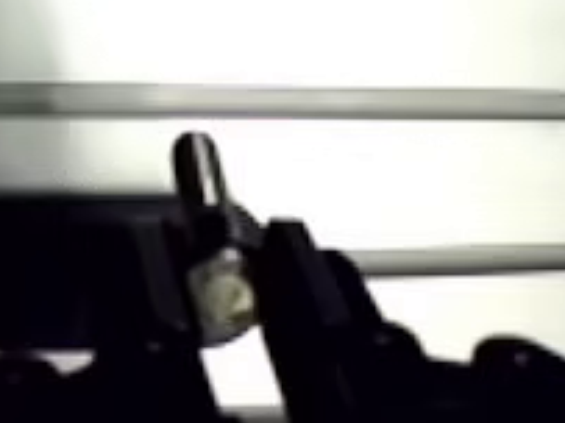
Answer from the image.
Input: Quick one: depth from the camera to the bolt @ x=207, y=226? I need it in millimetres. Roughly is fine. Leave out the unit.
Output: 182
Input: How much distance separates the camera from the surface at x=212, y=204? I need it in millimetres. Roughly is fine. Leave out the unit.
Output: 191
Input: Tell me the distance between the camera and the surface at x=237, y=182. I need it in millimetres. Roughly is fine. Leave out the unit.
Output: 320
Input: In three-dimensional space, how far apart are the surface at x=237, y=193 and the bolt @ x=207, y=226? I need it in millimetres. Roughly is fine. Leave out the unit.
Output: 139
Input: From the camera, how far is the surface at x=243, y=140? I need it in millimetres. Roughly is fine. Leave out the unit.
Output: 318
